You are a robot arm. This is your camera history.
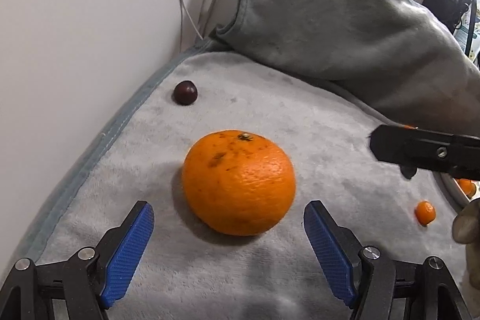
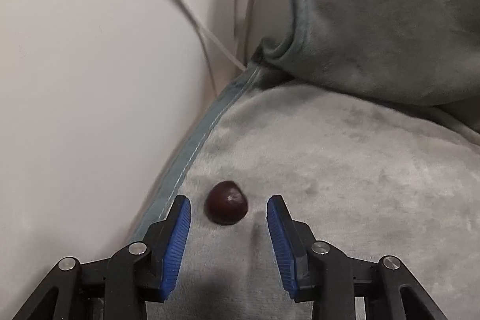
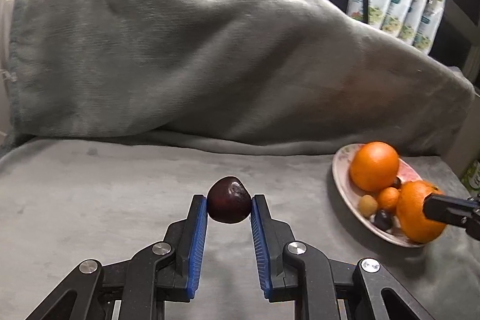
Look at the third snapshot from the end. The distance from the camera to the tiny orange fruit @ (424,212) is 20.0 cm.
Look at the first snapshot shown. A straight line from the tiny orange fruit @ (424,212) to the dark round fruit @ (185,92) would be 29.3 cm long.
